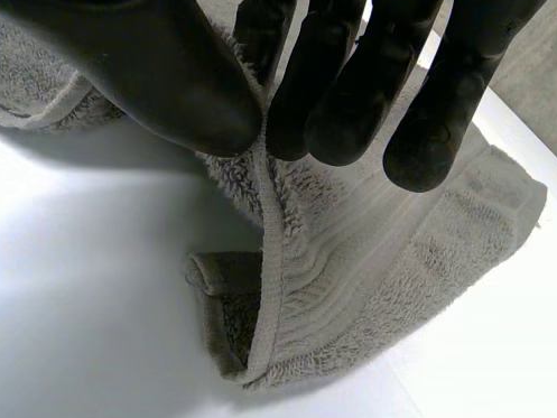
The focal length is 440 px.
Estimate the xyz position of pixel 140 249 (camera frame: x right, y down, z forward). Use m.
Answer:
(-0.049, 0.014, 0.156)

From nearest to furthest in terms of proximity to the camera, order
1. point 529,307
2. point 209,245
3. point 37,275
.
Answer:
point 37,275 → point 209,245 → point 529,307

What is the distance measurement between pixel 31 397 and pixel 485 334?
0.216 metres

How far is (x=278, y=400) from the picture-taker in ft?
0.498

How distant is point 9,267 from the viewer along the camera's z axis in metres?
0.132

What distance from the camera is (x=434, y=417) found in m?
0.185

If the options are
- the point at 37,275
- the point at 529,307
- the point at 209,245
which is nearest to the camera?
the point at 37,275

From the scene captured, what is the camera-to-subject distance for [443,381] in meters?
0.200

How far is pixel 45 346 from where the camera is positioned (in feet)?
0.409

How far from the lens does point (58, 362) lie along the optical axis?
0.124 meters

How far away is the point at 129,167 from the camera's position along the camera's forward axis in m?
0.173

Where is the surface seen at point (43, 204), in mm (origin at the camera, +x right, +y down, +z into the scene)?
(-79, -2, 148)

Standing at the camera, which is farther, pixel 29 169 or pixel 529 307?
pixel 529 307

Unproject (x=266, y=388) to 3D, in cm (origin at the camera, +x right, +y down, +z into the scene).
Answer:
(-0.4, 6.0, 15.1)

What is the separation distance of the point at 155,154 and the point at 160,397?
94 millimetres

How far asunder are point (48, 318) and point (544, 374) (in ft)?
0.830

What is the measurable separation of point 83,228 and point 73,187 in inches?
0.67

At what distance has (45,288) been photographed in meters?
0.133

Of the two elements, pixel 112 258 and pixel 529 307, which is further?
pixel 529 307

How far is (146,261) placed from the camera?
15.4cm

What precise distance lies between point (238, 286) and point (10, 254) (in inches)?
2.88
